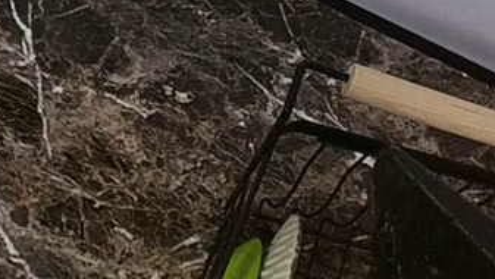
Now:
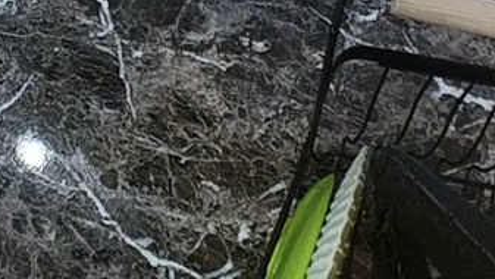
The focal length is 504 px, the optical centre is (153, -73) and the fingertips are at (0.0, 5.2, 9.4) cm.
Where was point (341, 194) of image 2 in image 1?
[275, 263]
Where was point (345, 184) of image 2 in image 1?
[279, 254]
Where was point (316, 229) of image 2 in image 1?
out of view
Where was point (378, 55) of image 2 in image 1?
[320, 130]
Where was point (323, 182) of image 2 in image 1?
[250, 245]
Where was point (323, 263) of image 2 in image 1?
out of view
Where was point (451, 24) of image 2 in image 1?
[397, 110]
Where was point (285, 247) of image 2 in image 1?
out of view
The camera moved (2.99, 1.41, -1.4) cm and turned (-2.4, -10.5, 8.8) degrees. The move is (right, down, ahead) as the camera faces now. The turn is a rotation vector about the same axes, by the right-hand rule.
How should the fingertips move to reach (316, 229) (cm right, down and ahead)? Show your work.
Same point in image 1: out of view, so can't triangulate
Estimated depth ≈ 20.4 cm
Right of the camera ≈ 7.9 cm
Down from the camera ≈ 14.6 cm
From the fingertips = (right, down, depth) − fingertips = (7.9, 14.6, 20.4) − (0.0, 5.2, 9.4) = (7.9, 9.4, 11.0) cm
Between the fingers? no
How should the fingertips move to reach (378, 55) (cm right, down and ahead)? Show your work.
Same point in image 1: (320, 130)
Lens distortion: large, but it has little effect on this depth
With the camera's turn undone = (320, 130) rotated by (2.4, 10.5, -8.8) degrees = (457, 85)
Shift in x = 457 − 378 = 79 px
Pixels from centre = 457 − 153 = 304 px
Depth = (focal length × move right − pixels from centre × move ahead) / shift = (504 × 2.99 − 304 × (-1.4)) / 79 = (1506.96 − (-425.6)) / 79 = 1932.56 / 79 = 24.5 cm
Right of the camera ≈ 12.1 cm
Down from the camera ≈ 6.8 cm
From the fingertips = (right, down, depth) − fingertips = (12.1, 6.8, 24.5) − (0.0, 5.2, 9.4) = (12.1, 1.6, 15.1) cm
Between the fingers? no
